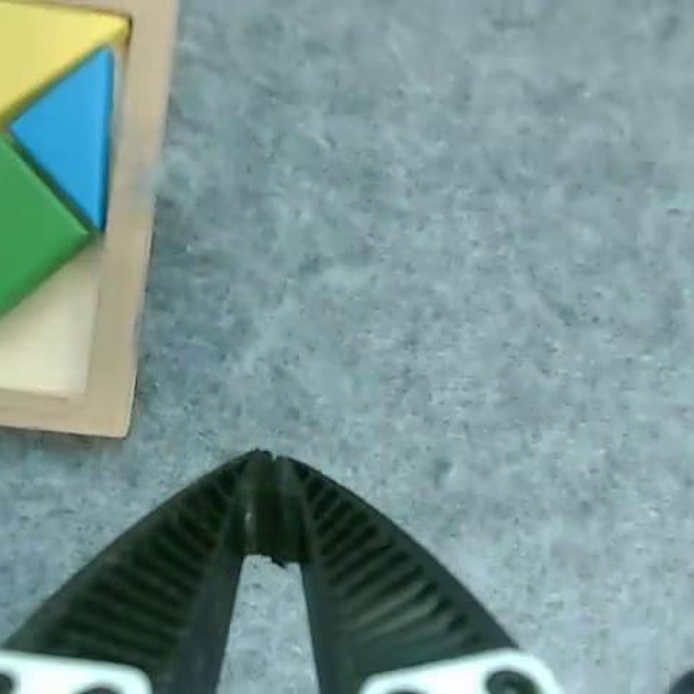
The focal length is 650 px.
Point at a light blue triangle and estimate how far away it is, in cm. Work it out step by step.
Location: (62, 130)
Edges: (12, 134), (108, 139)
Size in pixels = √((108 - 12)² + (139 - 134)²) = 96 px
Real size ≈ 2.4 cm
Depth = focal length · real size / size in pixels = 650 · 2.4 / 96 = 16.2 cm
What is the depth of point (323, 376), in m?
0.178
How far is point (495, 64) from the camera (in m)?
0.182
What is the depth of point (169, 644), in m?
0.080
